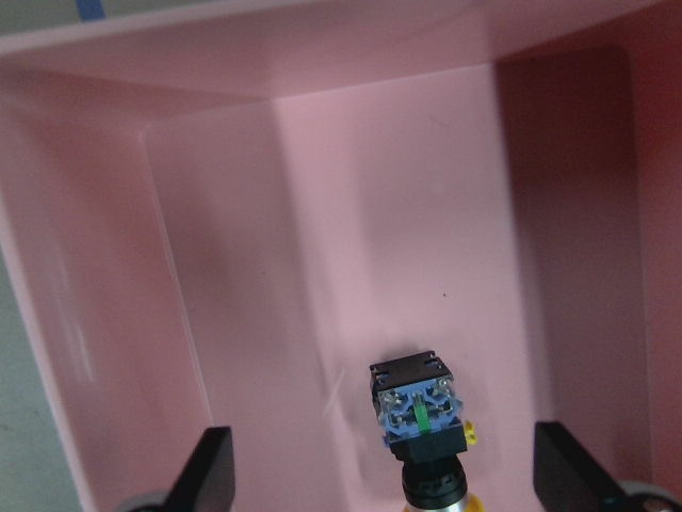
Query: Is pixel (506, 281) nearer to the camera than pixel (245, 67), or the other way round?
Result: pixel (245, 67)
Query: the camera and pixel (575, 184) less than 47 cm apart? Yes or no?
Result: yes
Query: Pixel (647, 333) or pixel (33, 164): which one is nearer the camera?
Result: pixel (33, 164)
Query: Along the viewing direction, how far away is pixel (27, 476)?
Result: 23.5 cm
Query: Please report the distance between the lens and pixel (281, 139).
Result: 21.4 cm
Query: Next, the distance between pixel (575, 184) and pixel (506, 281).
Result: 5.4 cm
